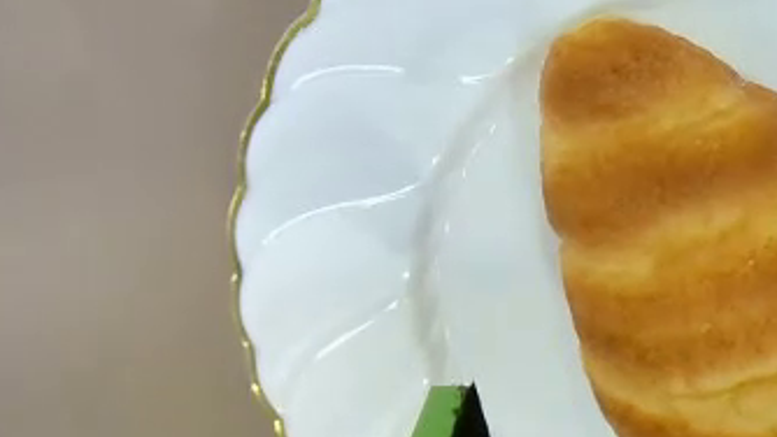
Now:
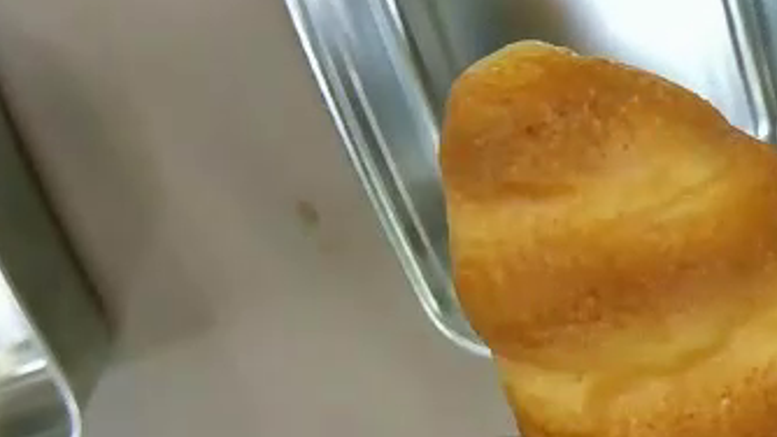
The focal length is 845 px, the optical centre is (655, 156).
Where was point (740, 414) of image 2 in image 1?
moved
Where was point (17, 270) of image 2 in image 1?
out of view
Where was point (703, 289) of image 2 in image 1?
moved
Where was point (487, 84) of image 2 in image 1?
moved
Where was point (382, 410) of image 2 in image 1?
out of view
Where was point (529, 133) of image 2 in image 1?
moved
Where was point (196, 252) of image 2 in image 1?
out of view
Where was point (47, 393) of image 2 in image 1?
out of view
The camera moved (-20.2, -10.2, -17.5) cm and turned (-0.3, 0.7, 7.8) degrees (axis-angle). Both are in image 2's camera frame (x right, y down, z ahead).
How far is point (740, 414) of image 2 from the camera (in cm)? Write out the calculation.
Match in image 1: it moved, so can't triangulate
Estimated depth ≈ 10.1 cm
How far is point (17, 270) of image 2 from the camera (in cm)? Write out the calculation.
Match in image 1: out of view, so can't triangulate
Estimated depth ≈ 21.4 cm
